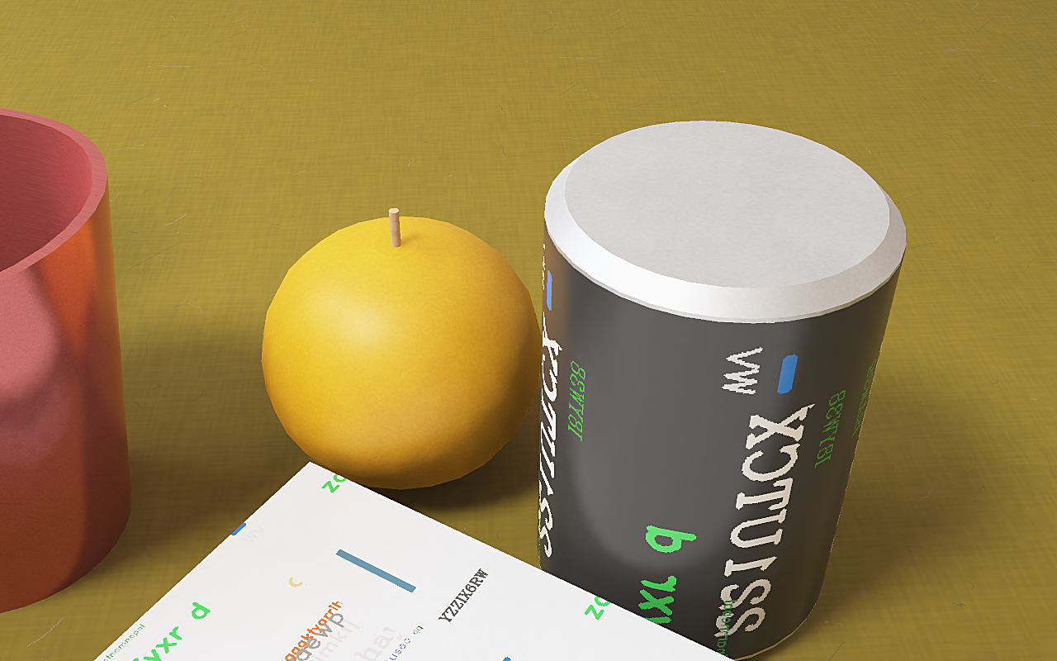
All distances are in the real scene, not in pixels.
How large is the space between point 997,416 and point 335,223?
0.238 metres

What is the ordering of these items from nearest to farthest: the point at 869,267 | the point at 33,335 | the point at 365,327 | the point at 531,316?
the point at 869,267
the point at 33,335
the point at 365,327
the point at 531,316

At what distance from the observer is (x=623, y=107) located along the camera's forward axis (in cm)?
51.2

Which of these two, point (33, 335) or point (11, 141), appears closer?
point (33, 335)

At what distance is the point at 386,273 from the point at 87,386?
0.245 ft

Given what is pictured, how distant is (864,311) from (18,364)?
0.173 m

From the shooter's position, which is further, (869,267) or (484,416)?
(484,416)

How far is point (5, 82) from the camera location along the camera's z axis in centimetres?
52.6

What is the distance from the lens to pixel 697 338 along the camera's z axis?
216mm

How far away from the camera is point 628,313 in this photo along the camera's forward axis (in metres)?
0.220

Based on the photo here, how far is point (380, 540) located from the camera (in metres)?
0.273

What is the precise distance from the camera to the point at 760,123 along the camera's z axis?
19.74 inches

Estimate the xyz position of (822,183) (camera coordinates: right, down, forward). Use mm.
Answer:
(62, -31, 243)

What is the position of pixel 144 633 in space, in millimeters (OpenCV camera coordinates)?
(-83, 65, 251)

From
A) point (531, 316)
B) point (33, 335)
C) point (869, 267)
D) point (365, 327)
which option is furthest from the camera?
point (531, 316)

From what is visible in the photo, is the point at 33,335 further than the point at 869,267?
Yes

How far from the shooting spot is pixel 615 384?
9.12 inches

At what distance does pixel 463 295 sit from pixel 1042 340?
0.207 m

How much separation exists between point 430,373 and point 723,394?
0.085 meters

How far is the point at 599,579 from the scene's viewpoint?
268 millimetres

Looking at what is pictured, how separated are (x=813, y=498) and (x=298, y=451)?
0.154 metres

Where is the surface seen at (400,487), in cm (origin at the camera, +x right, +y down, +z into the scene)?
(-3.4, 4.1, 30.4)

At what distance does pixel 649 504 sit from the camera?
0.805 feet
